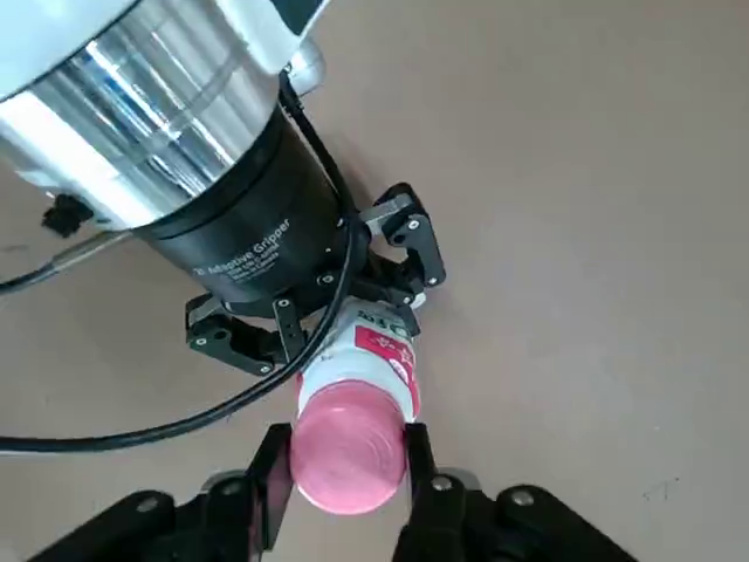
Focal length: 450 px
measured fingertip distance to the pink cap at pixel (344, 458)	1 cm.
